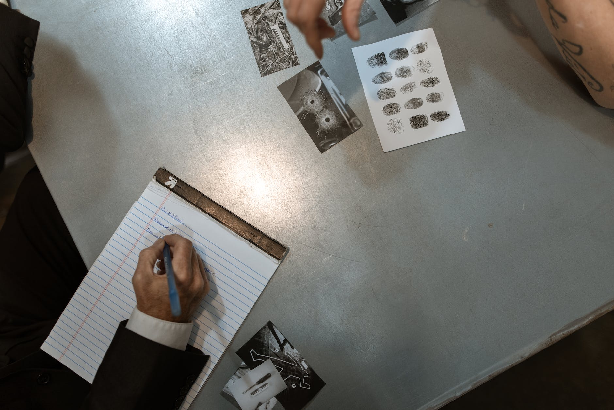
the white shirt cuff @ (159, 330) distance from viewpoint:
54 centimeters
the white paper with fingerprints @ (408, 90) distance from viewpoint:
60 centimeters
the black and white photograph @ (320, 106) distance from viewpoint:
60 centimeters
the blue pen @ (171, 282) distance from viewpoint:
51 centimeters
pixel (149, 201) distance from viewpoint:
58 centimeters
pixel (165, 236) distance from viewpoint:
56 centimeters
